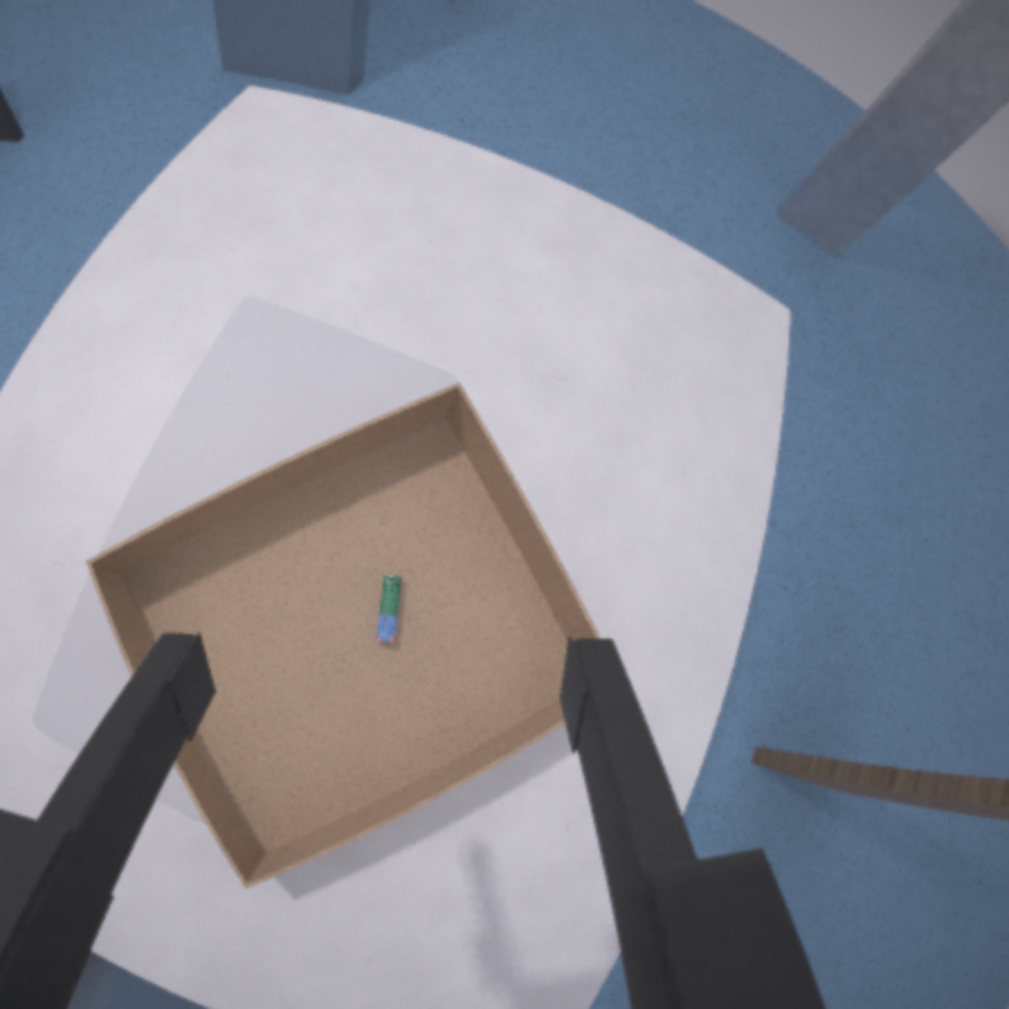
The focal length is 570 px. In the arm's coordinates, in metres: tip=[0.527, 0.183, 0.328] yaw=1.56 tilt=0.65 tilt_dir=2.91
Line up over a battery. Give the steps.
Battery: at (389, 607)
Going straight down, the gripper lands at: (362, 657)
Error right in the picture ~ 0.020 m
Error up in the picture ~ 0.037 m
Picture right, in the arm's axes = (cos(yaw), sin(yaw)) = (cos(1.56), sin(1.56)) = (0.011, 1.000)
Picture up, in the arm's axes = (-sin(yaw), cos(yaw)) = (-1.000, 0.011)
Move = error right * picture right + error up * picture up = 0.020 * (0.011, 1.000) + 0.037 * (-1.000, 0.011) = (-0.037, 0.020) m
Goal = tip + move = (0.527, 0.183) + (-0.037, 0.020) = (0.490, 0.203) m
Length of the move = sqrt((-0.037)**2 + 0.020**2) = 0.042 m
Lined up before moving (within 0.02 m)? 0.042 >= 0.02, so no
